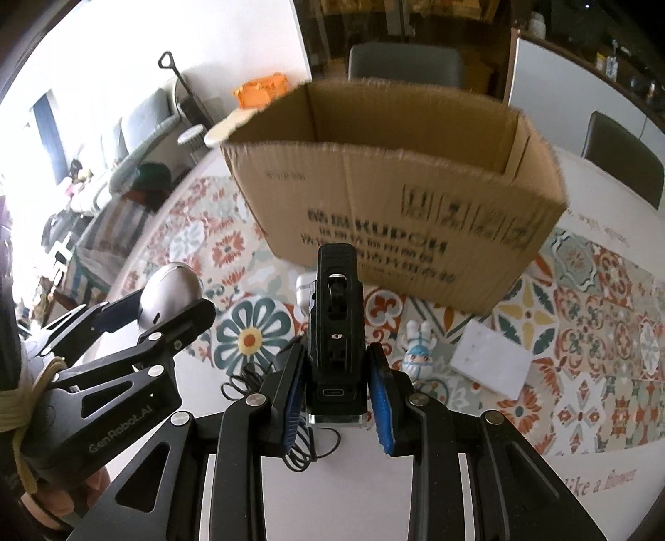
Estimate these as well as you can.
Q1. When you look at this photo, can you tell me which of the two, point (483, 279) or point (264, 244), is positioned farther away from the camera that took it?
A1. Point (264, 244)

Q2. Judging from the image, how far is point (329, 441) from point (328, 361)? [meters] Roughly is fine.
A2. 0.14 metres

Q3. What's the range from the camera to point (463, 118)? [meters] Roughly is fine.
A3. 0.18 metres

